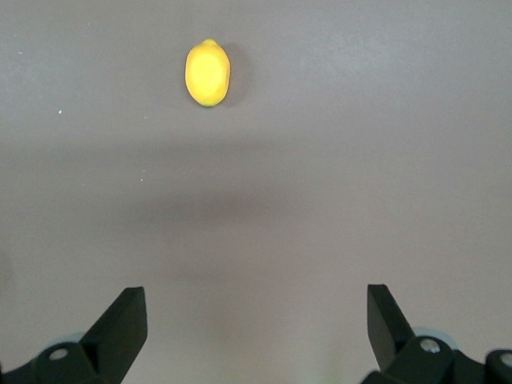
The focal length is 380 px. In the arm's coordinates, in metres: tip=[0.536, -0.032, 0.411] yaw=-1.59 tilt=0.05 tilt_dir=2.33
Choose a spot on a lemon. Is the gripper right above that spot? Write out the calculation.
Lemon: at (207, 71)
Going straight down, the gripper lands at: (282, 153)
Offset right in the picture: about -0.096 m
Offset up in the picture: about 0.119 m
Picture right, in the arm's axes = (cos(yaw), sin(yaw)) = (cos(-1.59), sin(-1.59)) = (-0.019, -1.000)
Picture up, in the arm's axes = (-sin(yaw), cos(yaw)) = (1.000, -0.019)
Move = offset right * picture right + offset up * picture up = -0.096 * (-0.019, -1.000) + 0.119 * (1.000, -0.019) = (0.121, 0.094) m
New position = tip + move = (0.536, -0.032) + (0.121, 0.094) = (0.657, 0.062) m
Distance to move = sqrt(0.121^2 + 0.094^2) = 0.153 m
Lined up (within 0.02 m)? 0.153 >= 0.02, so no
